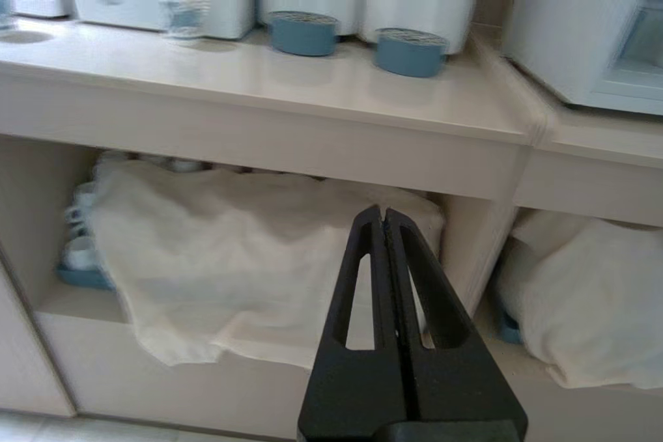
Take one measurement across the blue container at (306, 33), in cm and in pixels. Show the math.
True span ~ 11.3 cm
Endpoints: (269, 30), (336, 36)
Apparent span = sqrt((336 - 269)**2 + (36 - 30)**2) = 67 px
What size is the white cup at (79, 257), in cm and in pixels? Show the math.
True span ~ 6.9 cm
Endpoints: (76, 237), (82, 270)
Apparent span = sqrt((82 - 76)**2 + (270 - 237)**2) = 34 px
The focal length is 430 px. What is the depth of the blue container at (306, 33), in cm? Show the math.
Distance from the camera = focal length * true span / apparent span = 430 * 11.3 / 67 = 72.5 cm
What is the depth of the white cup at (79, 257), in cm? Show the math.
Distance from the camera = focal length * true span / apparent span = 430 * 6.9 / 34 = 87.3 cm
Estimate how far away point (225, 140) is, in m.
0.578
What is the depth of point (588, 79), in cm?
60.7
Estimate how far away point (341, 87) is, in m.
0.603
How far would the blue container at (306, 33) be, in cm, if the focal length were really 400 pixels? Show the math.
Distance from the camera = focal length * true span / apparent span = 400 * 11.3 / 67 = 67.5 cm
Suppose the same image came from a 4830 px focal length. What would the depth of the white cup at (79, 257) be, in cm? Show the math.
Distance from the camera = focal length * true span / apparent span = 4830 * 6.9 / 34 = 980.2 cm
